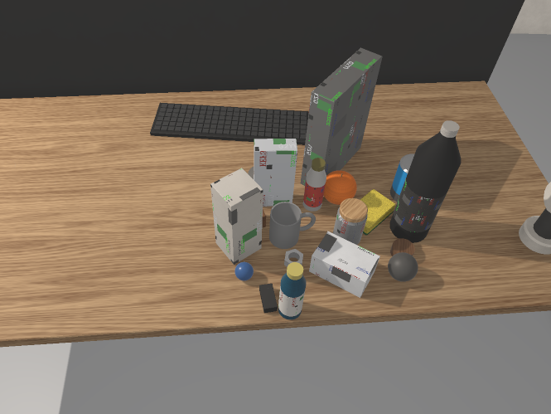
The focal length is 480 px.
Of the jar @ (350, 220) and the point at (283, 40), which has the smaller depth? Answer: the jar @ (350, 220)
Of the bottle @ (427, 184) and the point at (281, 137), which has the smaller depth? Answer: the bottle @ (427, 184)
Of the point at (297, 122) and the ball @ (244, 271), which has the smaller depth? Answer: the ball @ (244, 271)
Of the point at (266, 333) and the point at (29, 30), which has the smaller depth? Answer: the point at (29, 30)
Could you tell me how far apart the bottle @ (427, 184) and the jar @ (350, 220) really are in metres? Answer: about 0.17 metres
